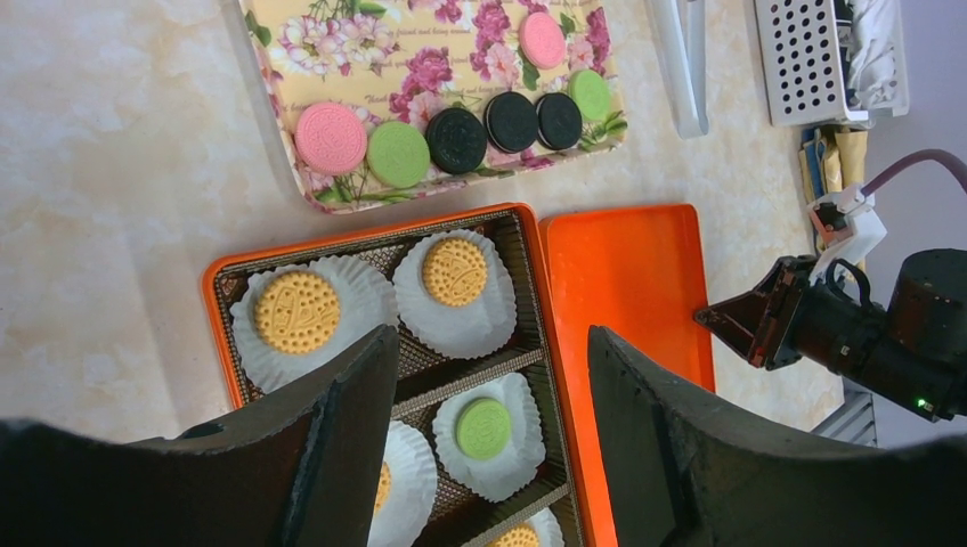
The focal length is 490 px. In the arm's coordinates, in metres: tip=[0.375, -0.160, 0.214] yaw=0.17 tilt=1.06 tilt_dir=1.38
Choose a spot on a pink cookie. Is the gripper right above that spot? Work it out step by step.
Pink cookie: at (331, 131)
Going straight down, the gripper lands at: (334, 326)
Error right in the picture ≈ -0.007 m
Error up in the picture ≈ 0.121 m
Picture right, in the arm's axes = (cos(yaw), sin(yaw)) = (cos(0.17), sin(0.17)) = (0.986, 0.169)
Picture up, in the arm's axes = (-sin(yaw), cos(yaw)) = (-0.169, 0.986)
Move = error right × picture right + error up × picture up = -0.007 × (0.986, 0.169) + 0.121 × (-0.169, 0.986) = (-0.027, 0.118) m
Target = tip + move = (0.375, -0.160) + (-0.027, 0.118) = (0.348, -0.042) m
Distance to move = √((-0.027)² + 0.118²) = 0.121 m
Lined up (within 0.02 m)? 0.121 ≥ 0.02, so no
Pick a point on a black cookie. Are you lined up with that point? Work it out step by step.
Black cookie: at (509, 114)
Going straight down, the gripper lands at: (334, 326)
Error right in the picture ≈ 0.124 m
Error up in the picture ≈ 0.159 m
Picture right, in the arm's axes = (cos(yaw), sin(yaw)) = (cos(0.17), sin(0.17)) = (0.986, 0.169)
Picture up, in the arm's axes = (-sin(yaw), cos(yaw)) = (-0.169, 0.986)
Move = error right × picture right + error up × picture up = 0.124 × (0.986, 0.169) + 0.159 × (-0.169, 0.986) = (0.095, 0.178) m
Target = tip + move = (0.375, -0.160) + (0.095, 0.178) = (0.470, 0.018) m
Distance to move = √(0.095² + 0.178²) = 0.202 m
Lined up (within 0.02 m)? 0.202 ≥ 0.02, so no
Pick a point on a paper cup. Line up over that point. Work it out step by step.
Paper cup: at (495, 478)
Going straight down, the gripper lands at: (334, 326)
Error right in the picture ≈ 0.122 m
Error up in the picture ≈ -0.112 m
Picture right, in the arm's axes = (cos(yaw), sin(yaw)) = (cos(0.17), sin(0.17)) = (0.986, 0.169)
Picture up, in the arm's axes = (-sin(yaw), cos(yaw)) = (-0.169, 0.986)
Move = error right × picture right + error up × picture up = 0.122 × (0.986, 0.169) + (-0.112) × (-0.169, 0.986) = (0.139, -0.090) m
Target = tip + move = (0.375, -0.160) + (0.139, -0.090) = (0.514, -0.250) m
Distance to move = √(0.139² + (-0.090)²) = 0.166 m
Lined up before moving (within 0.02 m)? 0.166 ≥ 0.02, so no
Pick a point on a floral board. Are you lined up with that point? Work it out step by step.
Floral board: at (397, 57)
Going straight down, the gripper lands at: (334, 326)
Error right in the picture ≈ 0.037 m
Error up in the picture ≈ 0.183 m
Picture right, in the arm's axes = (cos(yaw), sin(yaw)) = (cos(0.17), sin(0.17)) = (0.986, 0.169)
Picture up, in the arm's axes = (-sin(yaw), cos(yaw)) = (-0.169, 0.986)
Move = error right × picture right + error up × picture up = 0.037 × (0.986, 0.169) + 0.183 × (-0.169, 0.986) = (0.006, 0.187) m
Target = tip + move = (0.375, -0.160) + (0.006, 0.187) = (0.381, 0.027) m
Distance to move = √(0.006² + 0.187²) = 0.187 m
Lined up (within 0.02 m)? 0.187 ≥ 0.02, so no
